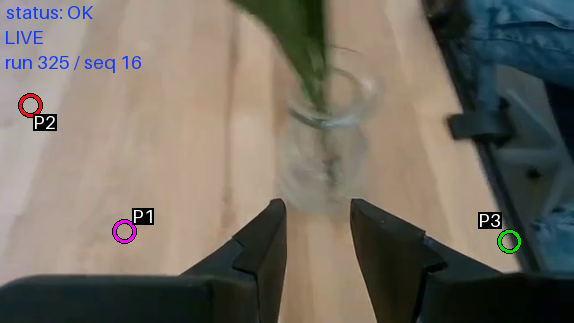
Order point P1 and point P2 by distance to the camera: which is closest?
point P1
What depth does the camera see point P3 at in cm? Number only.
23.4
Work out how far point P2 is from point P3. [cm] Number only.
49.4
